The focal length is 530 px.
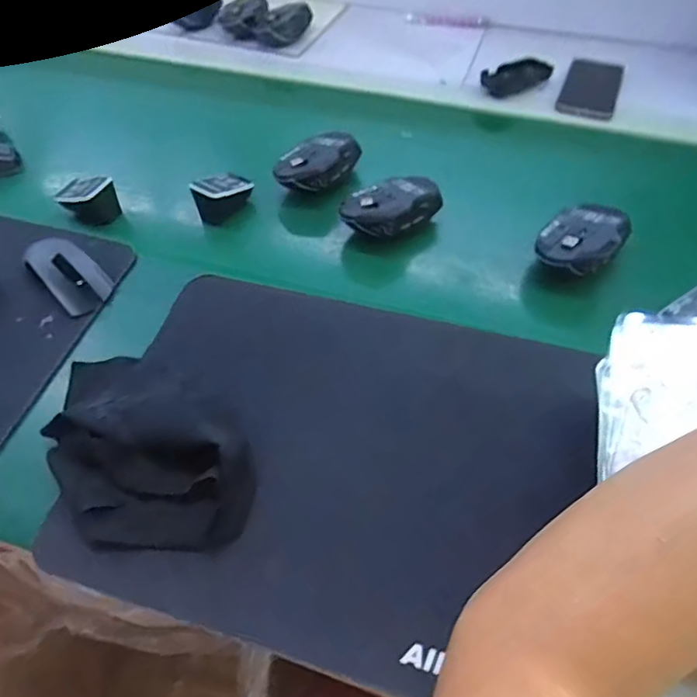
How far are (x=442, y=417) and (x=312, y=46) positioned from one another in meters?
0.73

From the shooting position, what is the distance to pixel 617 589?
0.679 ft

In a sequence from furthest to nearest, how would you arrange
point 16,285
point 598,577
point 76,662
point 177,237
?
point 177,237
point 76,662
point 16,285
point 598,577

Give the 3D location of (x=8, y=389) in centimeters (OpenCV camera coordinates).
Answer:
(-30.8, 3.7, 47.9)

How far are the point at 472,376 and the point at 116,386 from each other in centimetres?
30.7

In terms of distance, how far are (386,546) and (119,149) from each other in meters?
0.93

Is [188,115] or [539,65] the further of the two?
[188,115]

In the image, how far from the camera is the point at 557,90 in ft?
2.50

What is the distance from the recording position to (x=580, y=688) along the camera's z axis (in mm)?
197

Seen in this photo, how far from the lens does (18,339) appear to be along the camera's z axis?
50.6 centimetres

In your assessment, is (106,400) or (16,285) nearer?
(106,400)

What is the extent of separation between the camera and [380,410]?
1.532ft

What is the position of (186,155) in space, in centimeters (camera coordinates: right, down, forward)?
(-31.0, -36.9, 101.1)

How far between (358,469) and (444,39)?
79.5 cm

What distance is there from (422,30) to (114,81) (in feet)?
1.81

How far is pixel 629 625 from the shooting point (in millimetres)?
204

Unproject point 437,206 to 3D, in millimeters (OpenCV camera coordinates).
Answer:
(98, -157, 581)

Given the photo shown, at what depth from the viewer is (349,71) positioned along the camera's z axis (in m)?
0.87

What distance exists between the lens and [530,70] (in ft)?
2.61

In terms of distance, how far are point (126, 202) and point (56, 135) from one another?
0.532ft

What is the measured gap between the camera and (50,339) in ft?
1.67

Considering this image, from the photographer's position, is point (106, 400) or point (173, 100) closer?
point (106, 400)

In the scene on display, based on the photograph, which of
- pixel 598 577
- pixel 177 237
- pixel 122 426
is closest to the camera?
pixel 598 577
